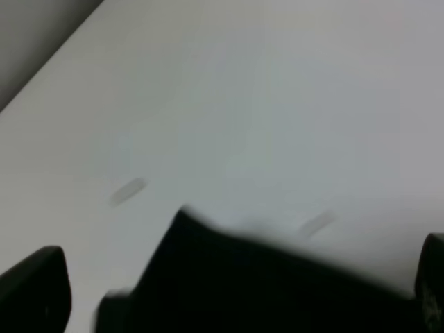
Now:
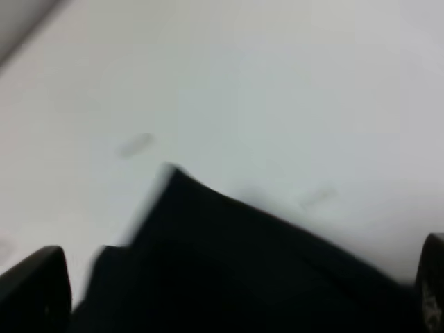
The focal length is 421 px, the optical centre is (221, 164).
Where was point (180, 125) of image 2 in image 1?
[175, 173]
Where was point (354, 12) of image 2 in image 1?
[332, 57]
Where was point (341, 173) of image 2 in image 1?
[338, 212]
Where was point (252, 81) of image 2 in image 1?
[242, 126]
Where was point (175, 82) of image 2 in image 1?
[166, 132]
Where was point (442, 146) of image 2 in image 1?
[430, 180]
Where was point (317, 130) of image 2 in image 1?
[309, 171]
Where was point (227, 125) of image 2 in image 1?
[222, 170]
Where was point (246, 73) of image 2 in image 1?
[235, 119]
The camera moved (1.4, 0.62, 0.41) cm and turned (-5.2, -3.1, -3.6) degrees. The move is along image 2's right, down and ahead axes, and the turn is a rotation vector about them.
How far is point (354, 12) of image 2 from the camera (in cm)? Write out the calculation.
Match in image 1: (332, 57)
Lens distortion: small
Without the rotation = (332, 57) rotated by (5.2, 3.1, 3.6) degrees = (368, 21)
Shift in x = 368 - 354 = 14 px
Pixels from centre = 368 - 221 = 147 px
Depth = (focal length · move right - pixels from centre · move ahead) / shift = (421 · 1.4 - 147 · 0.41) / 14 = (589.4 - 60.27) / 14 = 529.13 / 14 = 37.8 cm
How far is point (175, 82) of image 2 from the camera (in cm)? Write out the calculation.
Match in image 1: (166, 132)
Lens distortion: small
Without the rotation = (166, 132) rotated by (5.2, 3.1, 3.6) degrees = (192, 91)
Shift in x = 192 - 175 = 17 px
Pixels from centre = 192 - 221 = -29 px
Depth = (focal length · move right - pixels from centre · move ahead) / shift = (421 · 1.4 - (-29) · 0.41) / 17 = (589.4 - (-11.89)) / 17 = 601.29 / 17 = 35.4 cm
